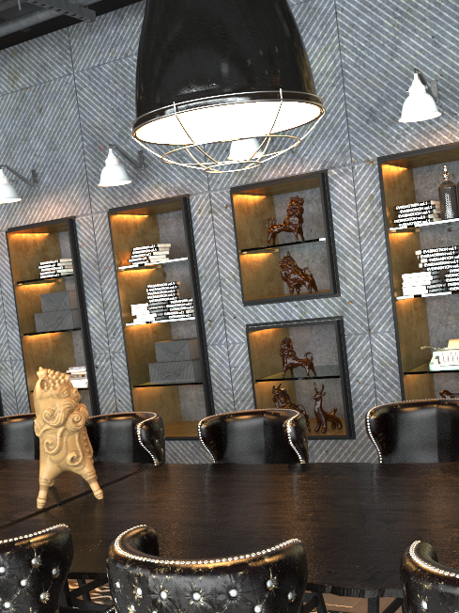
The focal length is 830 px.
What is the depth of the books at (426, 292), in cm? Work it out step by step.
Edge pixels: (402, 294), (449, 291)
Actual size ~ 31.1 cm
Size in the image = sqrt((449 - 402)**2 + (294 - 291)**2) = 47 px
Distance = focal length * actual size / size in the image = 830 * 31.1 / 47 = 549.2 cm
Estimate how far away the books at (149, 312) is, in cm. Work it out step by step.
Edge pixels: (131, 311), (166, 311)
Actual size ~ 27.7 cm
Size in the image = 166 - 131 = 35 px
Distance = focal length * actual size / size in the image = 830 * 27.7 / 35 = 656.9 cm
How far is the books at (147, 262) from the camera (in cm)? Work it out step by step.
Edge pixels: (131, 263), (169, 259)
Actual size ~ 30.1 cm
Size in the image = sqrt((169 - 131)**2 + (263 - 259)**2) = 38 px
Distance = focal length * actual size / size in the image = 830 * 30.1 / 38 = 657.4 cm
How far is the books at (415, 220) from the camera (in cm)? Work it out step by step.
Edge pixels: (393, 221), (437, 221)
Actual size ~ 28.3 cm
Size in the image = 437 - 393 = 44 px
Distance = focal length * actual size / size in the image = 830 * 28.3 / 44 = 533.8 cm
